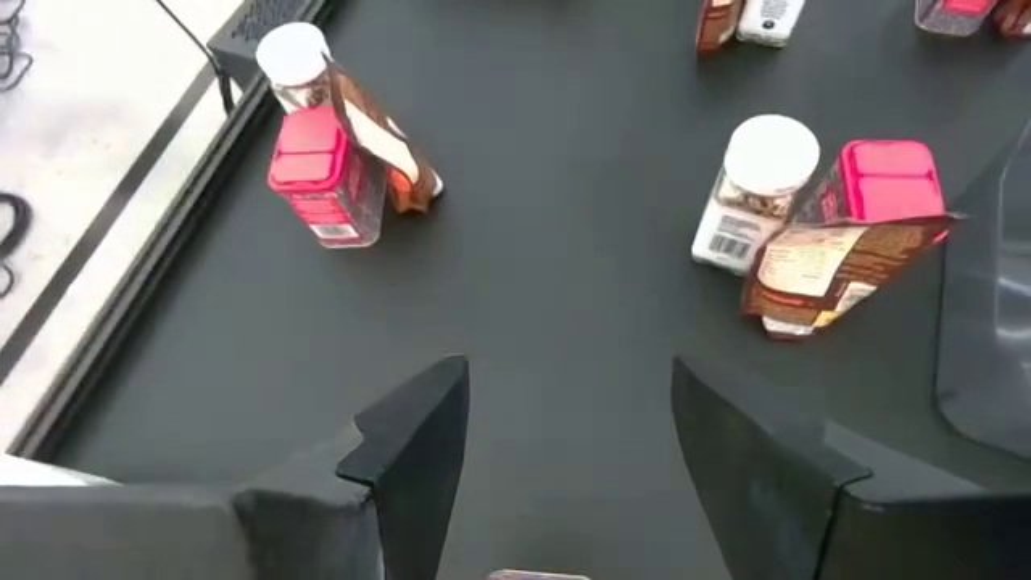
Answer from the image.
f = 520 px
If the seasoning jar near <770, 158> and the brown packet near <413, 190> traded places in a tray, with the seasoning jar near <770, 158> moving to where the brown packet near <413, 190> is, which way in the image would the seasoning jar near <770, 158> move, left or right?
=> left
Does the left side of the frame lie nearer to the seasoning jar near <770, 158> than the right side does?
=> no
